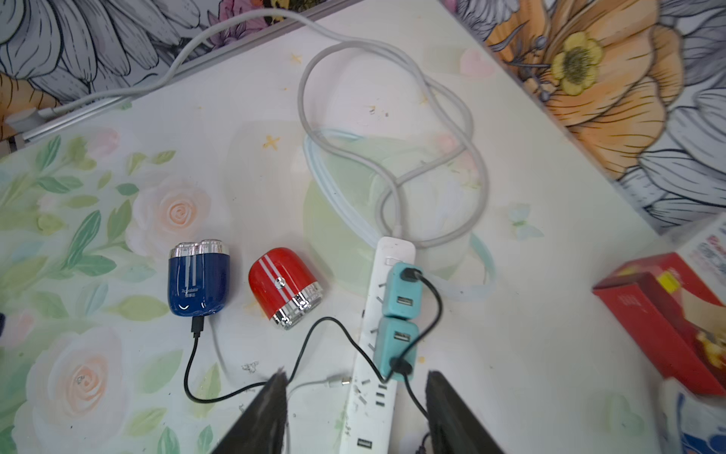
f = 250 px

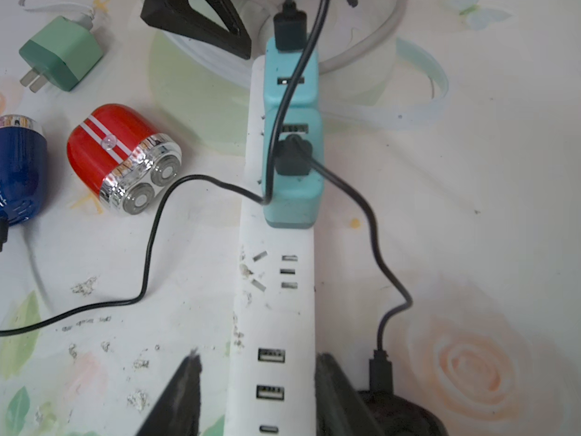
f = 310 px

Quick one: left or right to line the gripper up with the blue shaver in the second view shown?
left
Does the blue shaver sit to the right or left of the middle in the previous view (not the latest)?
left
